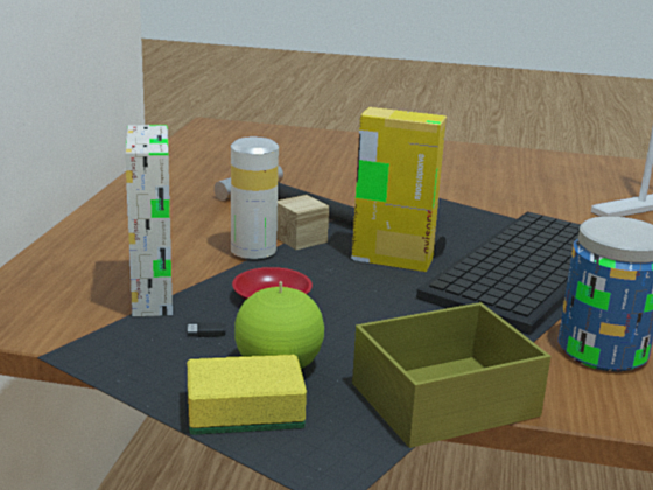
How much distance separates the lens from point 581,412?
78.2cm

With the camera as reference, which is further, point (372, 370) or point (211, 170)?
point (211, 170)

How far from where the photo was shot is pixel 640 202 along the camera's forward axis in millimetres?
1256

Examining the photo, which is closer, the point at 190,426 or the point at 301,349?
the point at 190,426

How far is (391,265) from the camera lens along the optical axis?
1044 millimetres

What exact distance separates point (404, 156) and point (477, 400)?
34.3cm

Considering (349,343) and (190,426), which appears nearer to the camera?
(190,426)

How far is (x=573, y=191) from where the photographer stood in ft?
4.337

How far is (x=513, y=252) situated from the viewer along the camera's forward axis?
1059mm

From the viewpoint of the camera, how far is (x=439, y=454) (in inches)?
69.58

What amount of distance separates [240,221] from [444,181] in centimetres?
42.3

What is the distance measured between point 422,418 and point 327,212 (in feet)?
1.374

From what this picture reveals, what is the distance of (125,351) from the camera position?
0.840 m

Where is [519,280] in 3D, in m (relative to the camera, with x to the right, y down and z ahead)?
(0.209, 0.039, 0.984)

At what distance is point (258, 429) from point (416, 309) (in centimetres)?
27.4

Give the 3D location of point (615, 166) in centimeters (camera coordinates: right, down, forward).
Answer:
(46.0, -12.6, 144.7)

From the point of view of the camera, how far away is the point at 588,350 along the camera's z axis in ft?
2.767
